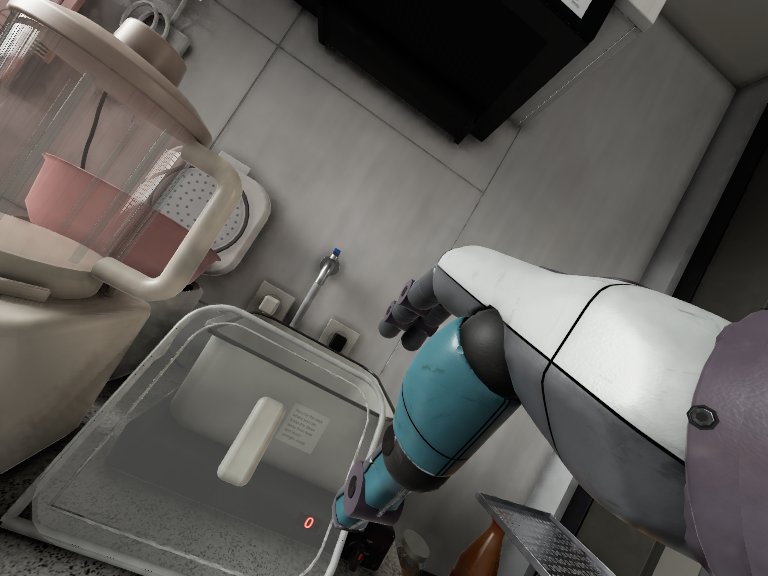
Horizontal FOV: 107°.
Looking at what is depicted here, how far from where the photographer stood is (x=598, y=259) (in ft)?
2.781

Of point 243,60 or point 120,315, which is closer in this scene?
point 120,315

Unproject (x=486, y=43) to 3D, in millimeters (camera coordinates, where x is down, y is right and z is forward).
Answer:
(-452, 189, 530)

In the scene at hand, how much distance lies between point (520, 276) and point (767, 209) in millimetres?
1118

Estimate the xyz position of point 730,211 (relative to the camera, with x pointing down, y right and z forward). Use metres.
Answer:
(-0.208, 0.944, 0.782)

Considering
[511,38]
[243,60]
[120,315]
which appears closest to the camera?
[120,315]

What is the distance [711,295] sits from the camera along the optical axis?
2.372 ft

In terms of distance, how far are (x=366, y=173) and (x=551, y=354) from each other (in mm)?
716

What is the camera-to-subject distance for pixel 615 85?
0.844 m

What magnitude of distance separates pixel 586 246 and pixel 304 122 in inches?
33.17

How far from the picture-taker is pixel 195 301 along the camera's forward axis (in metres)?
0.525

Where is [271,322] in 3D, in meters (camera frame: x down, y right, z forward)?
(0.069, -0.227, 0.578)

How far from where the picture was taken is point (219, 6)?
2.116 ft

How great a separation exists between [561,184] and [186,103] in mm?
895

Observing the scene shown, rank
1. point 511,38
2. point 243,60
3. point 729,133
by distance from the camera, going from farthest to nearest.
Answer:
point 729,133 → point 243,60 → point 511,38

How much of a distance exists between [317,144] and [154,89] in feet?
1.656

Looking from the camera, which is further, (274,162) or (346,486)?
(274,162)

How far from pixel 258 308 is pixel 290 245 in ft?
0.542

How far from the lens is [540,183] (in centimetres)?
80.6

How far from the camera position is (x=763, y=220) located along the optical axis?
0.710m

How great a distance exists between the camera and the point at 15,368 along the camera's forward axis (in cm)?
20.0

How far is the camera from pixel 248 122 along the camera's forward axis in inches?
26.05

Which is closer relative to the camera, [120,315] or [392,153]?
[120,315]
